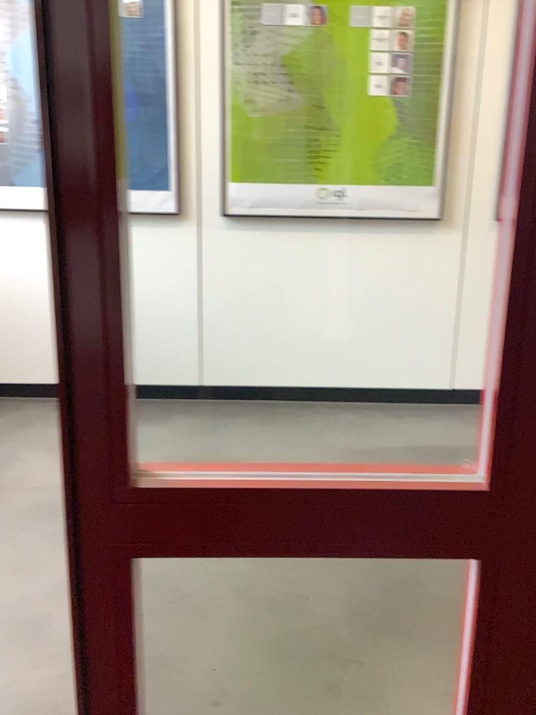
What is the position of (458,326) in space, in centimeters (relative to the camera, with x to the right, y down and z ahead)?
(83, -13, 379)

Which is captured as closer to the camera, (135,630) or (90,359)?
(90,359)

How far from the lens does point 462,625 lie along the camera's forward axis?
1.07 metres

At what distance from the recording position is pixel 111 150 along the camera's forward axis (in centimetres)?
87

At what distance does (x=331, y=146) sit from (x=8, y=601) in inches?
80.3

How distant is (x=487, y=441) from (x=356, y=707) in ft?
4.67

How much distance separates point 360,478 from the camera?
999 millimetres

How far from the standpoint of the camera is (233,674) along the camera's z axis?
230 cm

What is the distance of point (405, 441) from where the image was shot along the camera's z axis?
145 inches

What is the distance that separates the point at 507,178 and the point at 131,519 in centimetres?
56

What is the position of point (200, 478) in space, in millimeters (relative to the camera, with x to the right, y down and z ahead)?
(-77, 138, 1018)

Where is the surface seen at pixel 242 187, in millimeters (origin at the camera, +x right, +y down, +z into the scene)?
(-105, -682, 3483)

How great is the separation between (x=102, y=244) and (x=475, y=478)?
19.4 inches

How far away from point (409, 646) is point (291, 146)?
1974mm

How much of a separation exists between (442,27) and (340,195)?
768 mm

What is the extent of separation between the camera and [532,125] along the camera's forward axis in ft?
2.78

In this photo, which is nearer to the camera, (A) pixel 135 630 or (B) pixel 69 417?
(B) pixel 69 417

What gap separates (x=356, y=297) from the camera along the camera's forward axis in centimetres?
375

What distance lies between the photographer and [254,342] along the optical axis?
379cm

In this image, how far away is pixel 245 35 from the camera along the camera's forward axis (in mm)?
3312
